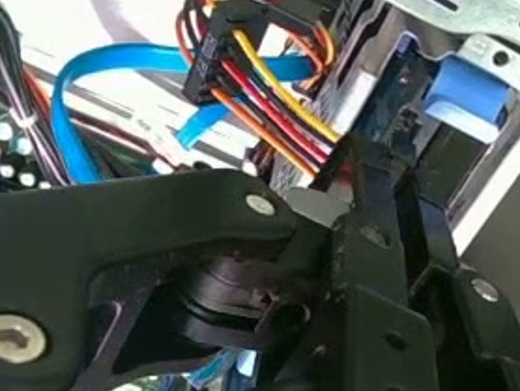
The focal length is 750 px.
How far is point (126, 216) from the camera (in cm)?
9.4
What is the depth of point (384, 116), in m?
0.17
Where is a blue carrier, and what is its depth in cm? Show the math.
Position in the image: (466, 96)
Endpoints: (434, 81), (501, 114)
Span in the image = sqrt((501 - 434)^2 + (114 - 81)^2) = 75 px
Real span ≈ 1.6 cm
Distance = focal length * real span / span in the image = 750 * 1.6 / 75 = 16.0 cm
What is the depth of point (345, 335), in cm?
8.8
